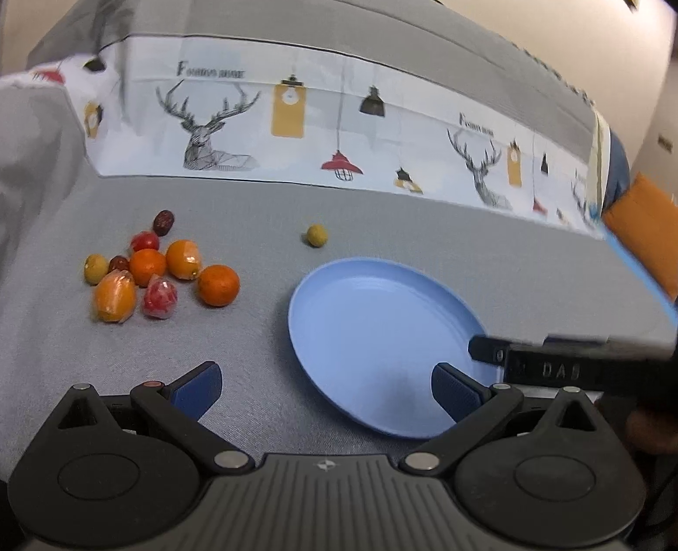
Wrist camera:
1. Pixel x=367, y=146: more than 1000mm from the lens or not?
Nope.
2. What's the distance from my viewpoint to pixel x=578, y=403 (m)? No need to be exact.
Around 0.07m.
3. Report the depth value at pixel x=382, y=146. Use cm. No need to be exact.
Around 62cm.
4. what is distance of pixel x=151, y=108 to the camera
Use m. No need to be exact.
Around 0.46m.
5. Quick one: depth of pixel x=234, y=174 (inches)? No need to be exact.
Around 19in.
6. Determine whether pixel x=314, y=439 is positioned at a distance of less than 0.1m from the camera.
Nope.
